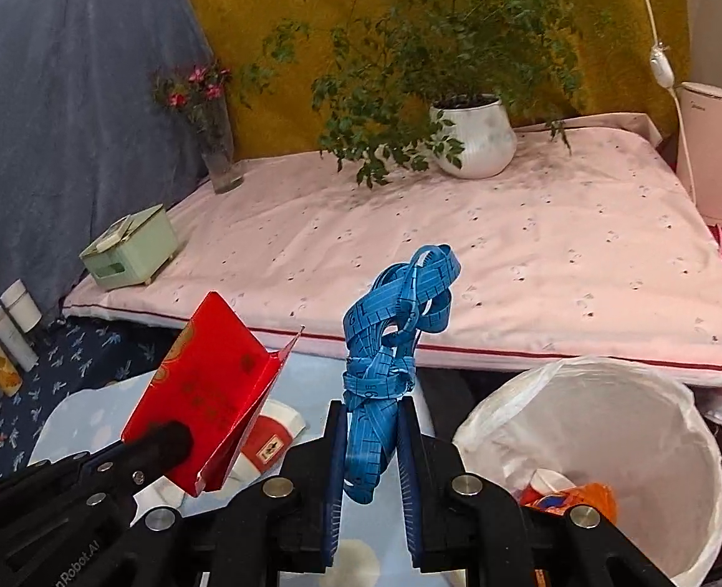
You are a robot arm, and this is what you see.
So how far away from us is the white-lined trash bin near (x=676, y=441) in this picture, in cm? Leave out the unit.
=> 24.1
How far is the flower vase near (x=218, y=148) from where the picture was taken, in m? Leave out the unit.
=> 1.033
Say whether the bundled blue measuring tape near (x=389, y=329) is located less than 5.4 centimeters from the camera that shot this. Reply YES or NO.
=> NO.
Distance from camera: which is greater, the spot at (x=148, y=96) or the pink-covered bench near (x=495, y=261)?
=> spot at (x=148, y=96)
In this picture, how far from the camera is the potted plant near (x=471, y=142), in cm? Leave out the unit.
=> 59.9
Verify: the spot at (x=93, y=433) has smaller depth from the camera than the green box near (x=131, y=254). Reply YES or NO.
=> YES.
